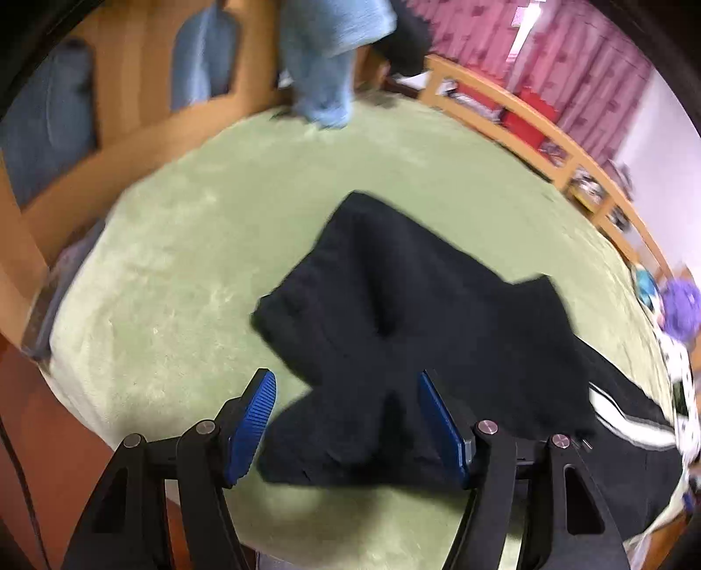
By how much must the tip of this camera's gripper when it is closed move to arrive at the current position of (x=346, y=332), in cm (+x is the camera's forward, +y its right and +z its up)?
(4.1, 0.0, 1.7)

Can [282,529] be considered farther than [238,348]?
No

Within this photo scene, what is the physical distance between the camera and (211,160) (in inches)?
10.72

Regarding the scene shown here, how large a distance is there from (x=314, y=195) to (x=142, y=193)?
195 millimetres

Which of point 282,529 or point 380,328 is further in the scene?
point 380,328

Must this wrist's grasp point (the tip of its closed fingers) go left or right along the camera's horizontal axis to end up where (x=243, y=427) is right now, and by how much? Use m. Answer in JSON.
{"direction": "left", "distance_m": 0.033}

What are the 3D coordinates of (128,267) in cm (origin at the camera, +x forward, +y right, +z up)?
(16.2, -17.4, 3.0)

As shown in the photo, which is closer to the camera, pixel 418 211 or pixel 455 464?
pixel 455 464

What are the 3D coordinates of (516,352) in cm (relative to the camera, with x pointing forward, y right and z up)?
(18.1, 13.5, -3.8)

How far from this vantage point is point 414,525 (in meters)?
0.12

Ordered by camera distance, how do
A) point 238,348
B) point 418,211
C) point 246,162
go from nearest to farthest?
point 238,348
point 246,162
point 418,211

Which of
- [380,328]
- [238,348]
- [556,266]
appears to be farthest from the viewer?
[556,266]

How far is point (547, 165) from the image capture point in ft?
2.53

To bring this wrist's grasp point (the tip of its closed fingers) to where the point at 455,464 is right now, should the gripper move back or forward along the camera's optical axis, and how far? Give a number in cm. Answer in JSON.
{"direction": "back", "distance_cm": 6.6}

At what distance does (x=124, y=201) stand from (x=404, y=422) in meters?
0.32

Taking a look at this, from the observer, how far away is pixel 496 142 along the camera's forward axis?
0.83m

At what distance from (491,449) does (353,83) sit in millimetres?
1021

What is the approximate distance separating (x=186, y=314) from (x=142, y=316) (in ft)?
0.12

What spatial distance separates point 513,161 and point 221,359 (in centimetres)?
108.7

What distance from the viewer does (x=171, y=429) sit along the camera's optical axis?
0.390 ft

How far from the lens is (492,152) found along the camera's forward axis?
730 mm

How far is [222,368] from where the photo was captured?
5.88 inches

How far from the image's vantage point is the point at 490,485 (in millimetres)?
49

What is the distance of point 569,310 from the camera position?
1.092ft

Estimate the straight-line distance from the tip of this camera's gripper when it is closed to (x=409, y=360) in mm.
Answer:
54

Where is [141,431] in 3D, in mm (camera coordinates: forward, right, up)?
(111, -120, -74)

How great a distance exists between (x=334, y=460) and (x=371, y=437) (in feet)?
0.08
